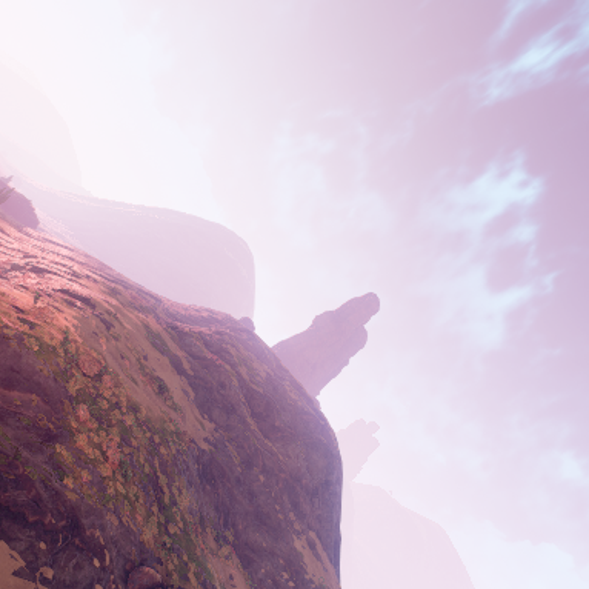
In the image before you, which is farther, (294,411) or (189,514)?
(294,411)

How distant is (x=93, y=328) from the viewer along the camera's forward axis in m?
35.8

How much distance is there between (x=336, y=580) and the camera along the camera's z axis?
50343 mm

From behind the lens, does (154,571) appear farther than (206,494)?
No

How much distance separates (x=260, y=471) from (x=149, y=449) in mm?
19999

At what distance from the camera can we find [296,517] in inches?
2010

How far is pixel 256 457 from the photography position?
49.9m

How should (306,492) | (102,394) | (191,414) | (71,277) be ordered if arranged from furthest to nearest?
(306,492) > (71,277) > (191,414) > (102,394)

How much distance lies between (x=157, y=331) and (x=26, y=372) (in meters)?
25.3

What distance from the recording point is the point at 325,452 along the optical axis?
62.9 metres

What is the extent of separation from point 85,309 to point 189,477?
50.5ft

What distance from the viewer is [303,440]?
202 ft

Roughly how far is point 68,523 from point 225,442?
84.3 feet

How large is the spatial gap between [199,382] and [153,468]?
18957 millimetres

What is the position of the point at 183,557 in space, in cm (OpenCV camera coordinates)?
(-707, 1662, 2932)

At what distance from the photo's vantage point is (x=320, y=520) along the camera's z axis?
56.2 m

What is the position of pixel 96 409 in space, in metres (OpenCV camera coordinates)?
(-11.93, 6.97, 28.38)

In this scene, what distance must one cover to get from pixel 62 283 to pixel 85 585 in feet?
95.8

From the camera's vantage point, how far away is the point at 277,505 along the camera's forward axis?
48038mm

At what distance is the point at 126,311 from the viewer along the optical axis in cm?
4668

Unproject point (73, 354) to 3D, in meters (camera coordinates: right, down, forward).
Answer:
(-13.51, 3.73, 29.06)

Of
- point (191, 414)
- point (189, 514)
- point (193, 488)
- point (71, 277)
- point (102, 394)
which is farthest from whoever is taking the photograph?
point (71, 277)

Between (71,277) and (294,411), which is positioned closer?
(71,277)
